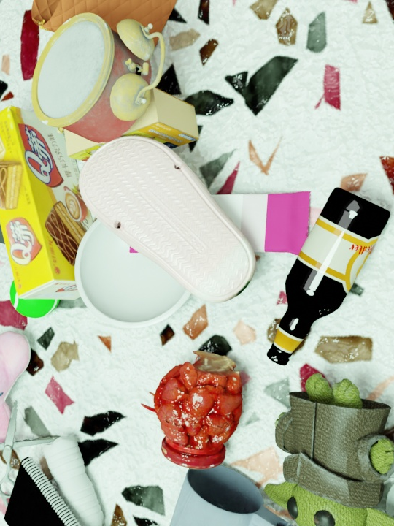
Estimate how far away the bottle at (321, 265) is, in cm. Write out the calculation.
Edge pixels: (363, 199), (274, 362)
Real size parallel to the image plane: about 18.3 cm
Size in the image = sqrt((363 - 274)^2 + (362 - 199)^2) = 186 px
Focal length: about 670 px
Depth = focal length * real size / size in the image = 670 * 18.3 / 186 = 65.9 cm
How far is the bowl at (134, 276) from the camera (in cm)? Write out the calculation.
Edge pixels: (80, 243), (173, 313)
Real size parallel to the image plane: about 13.6 cm
Size in the image = sqrt((173 - 80)^2 + (313 - 243)^2) = 116 px
Depth = focal length * real size / size in the image = 670 * 13.6 / 116 = 78.6 cm
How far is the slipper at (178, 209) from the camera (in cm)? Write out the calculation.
Edge pixels: (93, 152), (250, 280)
Real size parallel to the image plane: about 21.3 cm
Size in the image = sqrt((250 - 93)^2 + (280 - 152)^2) = 203 px
Depth = focal length * real size / size in the image = 670 * 21.3 / 203 = 70.3 cm
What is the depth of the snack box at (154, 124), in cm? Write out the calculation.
Edge pixels: (63, 133), (195, 113)
Real size parallel to the image plane: about 15.5 cm
Size in the image = sqrt((195 - 63)^2 + (133 - 113)^2) = 134 px
Depth = focal length * real size / size in the image = 670 * 15.5 / 134 = 77.5 cm
